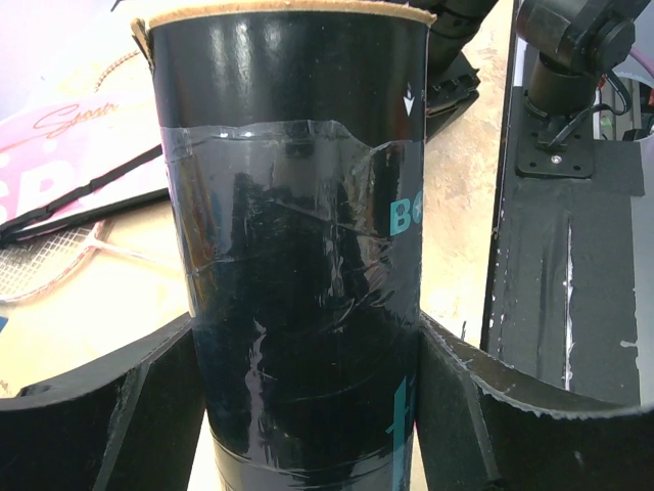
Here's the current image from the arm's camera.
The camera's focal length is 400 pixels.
- At what distance from the camera does pixel (217, 238) appear?
- It's about 0.086 m away.
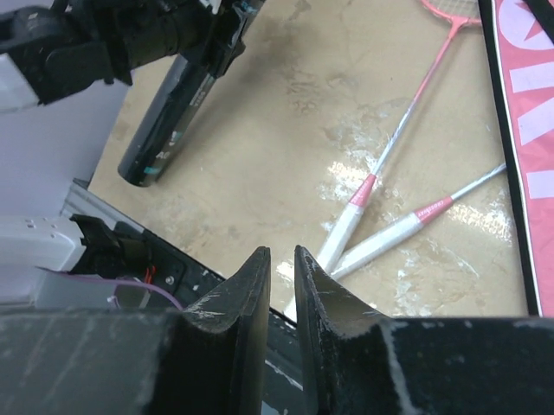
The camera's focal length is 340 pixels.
- At what distance from the camera does pixel (253, 316) appear?
- It's about 0.077 m away.
